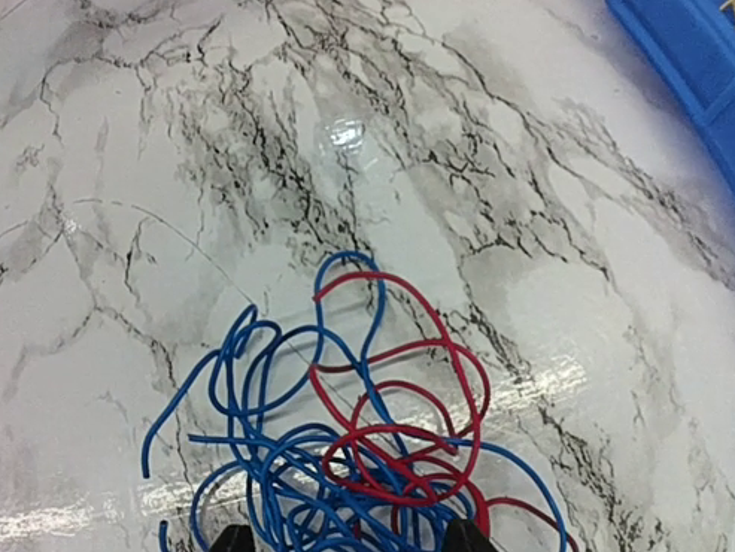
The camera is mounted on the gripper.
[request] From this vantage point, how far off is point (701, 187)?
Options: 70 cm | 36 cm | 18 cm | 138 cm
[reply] 18 cm
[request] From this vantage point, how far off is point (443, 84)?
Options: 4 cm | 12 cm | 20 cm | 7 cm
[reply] 20 cm
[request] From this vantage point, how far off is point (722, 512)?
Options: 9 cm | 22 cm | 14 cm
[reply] 14 cm
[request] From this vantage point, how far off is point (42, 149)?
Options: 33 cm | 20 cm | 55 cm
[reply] 20 cm
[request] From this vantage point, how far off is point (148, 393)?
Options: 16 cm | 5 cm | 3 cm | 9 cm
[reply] 16 cm
